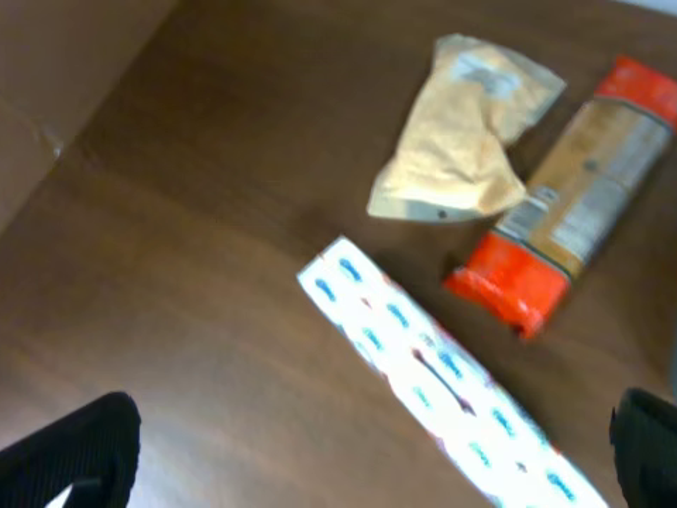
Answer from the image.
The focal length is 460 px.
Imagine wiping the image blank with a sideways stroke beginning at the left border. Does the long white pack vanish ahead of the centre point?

no

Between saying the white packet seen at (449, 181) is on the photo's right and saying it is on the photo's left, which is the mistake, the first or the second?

the second

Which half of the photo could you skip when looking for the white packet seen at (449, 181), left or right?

left

